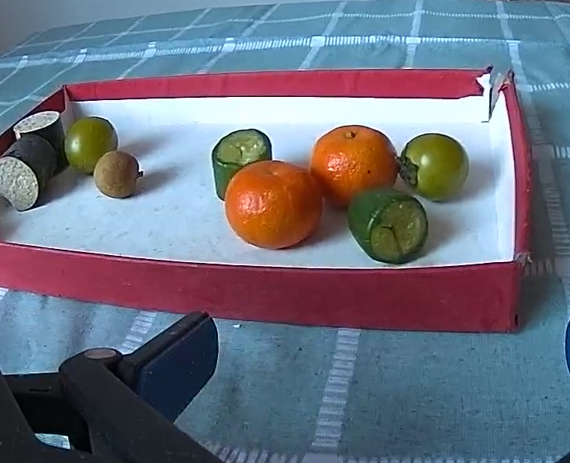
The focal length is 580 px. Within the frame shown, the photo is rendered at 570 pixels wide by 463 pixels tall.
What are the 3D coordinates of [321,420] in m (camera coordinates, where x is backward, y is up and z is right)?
(-0.188, -0.063, 0.010)

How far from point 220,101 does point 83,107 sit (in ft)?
0.370

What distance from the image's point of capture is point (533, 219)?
10.13 inches

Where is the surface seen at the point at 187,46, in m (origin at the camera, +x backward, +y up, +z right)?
(-0.556, 0.181, -0.102)

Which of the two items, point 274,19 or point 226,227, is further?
point 274,19

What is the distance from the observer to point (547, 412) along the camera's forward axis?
0.171 m

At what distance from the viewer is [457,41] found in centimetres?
48.2

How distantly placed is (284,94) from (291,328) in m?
0.188

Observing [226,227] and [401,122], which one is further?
[401,122]

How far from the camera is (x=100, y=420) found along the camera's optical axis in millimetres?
77

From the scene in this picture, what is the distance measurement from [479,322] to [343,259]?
7.2 centimetres

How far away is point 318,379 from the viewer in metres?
0.204

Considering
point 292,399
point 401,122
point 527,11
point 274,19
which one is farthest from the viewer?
point 274,19

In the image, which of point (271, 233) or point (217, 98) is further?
point (217, 98)

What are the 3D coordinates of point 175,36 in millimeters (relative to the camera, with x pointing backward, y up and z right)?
(-610, 211, -126)

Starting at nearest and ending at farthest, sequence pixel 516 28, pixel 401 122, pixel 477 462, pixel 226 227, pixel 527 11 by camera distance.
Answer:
pixel 477 462, pixel 226 227, pixel 401 122, pixel 516 28, pixel 527 11

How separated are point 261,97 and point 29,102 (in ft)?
0.840

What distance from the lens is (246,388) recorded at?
0.205m

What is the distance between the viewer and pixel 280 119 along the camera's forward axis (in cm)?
37.0

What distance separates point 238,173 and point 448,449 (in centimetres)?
15.4

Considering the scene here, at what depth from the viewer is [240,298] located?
0.222 meters

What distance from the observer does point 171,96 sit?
38.9 centimetres

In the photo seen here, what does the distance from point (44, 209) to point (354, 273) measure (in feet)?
0.689
